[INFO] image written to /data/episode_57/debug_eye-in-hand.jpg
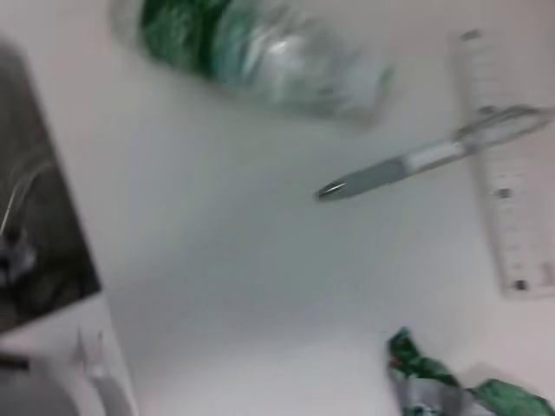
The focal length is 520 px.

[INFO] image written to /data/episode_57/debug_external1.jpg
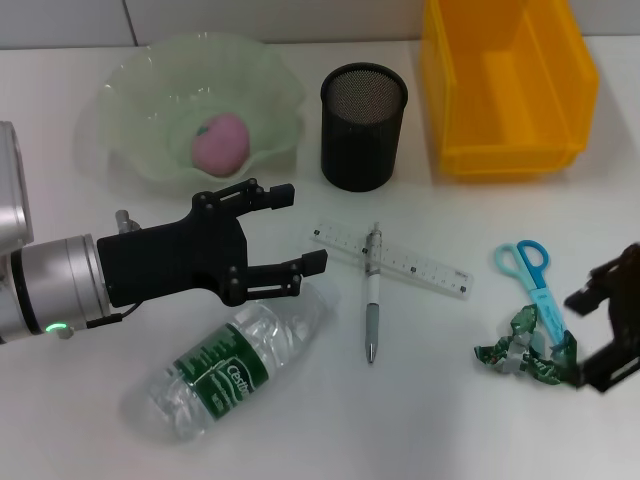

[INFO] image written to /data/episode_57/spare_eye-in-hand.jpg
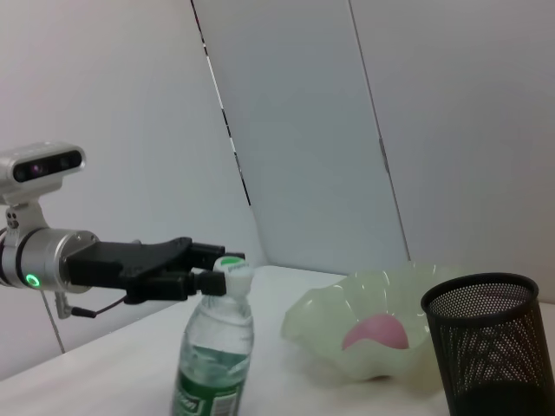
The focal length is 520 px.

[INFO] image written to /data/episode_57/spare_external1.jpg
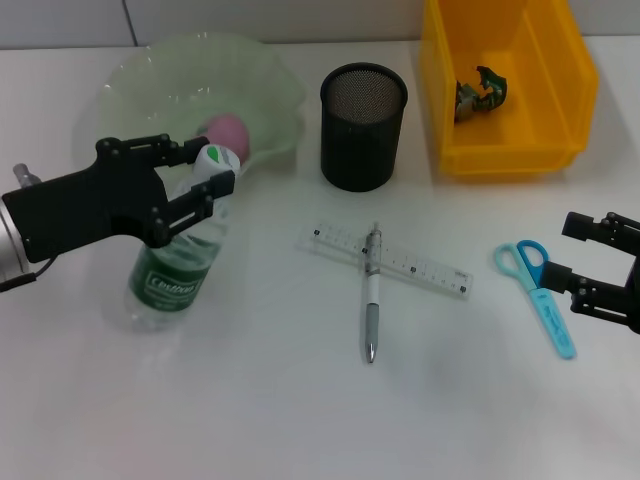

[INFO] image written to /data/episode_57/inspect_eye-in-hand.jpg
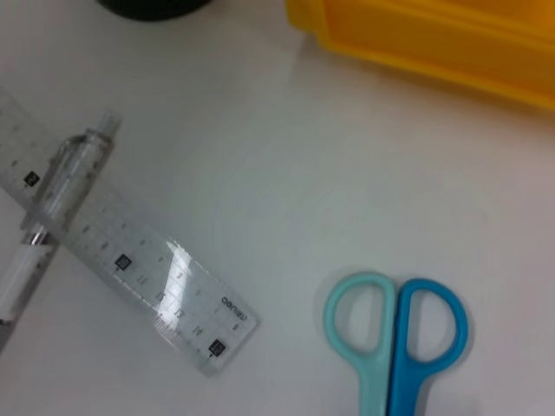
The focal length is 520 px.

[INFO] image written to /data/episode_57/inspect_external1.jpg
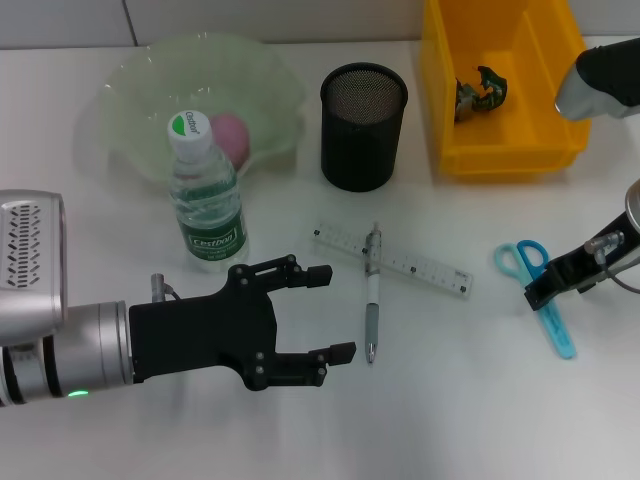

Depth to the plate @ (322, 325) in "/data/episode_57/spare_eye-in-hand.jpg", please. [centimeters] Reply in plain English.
Estimated at 60.7 cm.
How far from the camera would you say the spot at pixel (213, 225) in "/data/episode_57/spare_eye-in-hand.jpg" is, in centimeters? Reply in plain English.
101.5 cm, roughly.
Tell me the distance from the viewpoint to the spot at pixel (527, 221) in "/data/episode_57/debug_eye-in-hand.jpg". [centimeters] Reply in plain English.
29.5 cm from the camera.
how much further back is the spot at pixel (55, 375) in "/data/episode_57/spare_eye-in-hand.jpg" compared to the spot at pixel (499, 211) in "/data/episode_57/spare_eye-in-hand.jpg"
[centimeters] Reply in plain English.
That's about 17.1 cm.
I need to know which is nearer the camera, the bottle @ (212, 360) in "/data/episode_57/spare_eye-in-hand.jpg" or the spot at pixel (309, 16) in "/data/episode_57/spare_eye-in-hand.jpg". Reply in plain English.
That's the bottle @ (212, 360) in "/data/episode_57/spare_eye-in-hand.jpg".
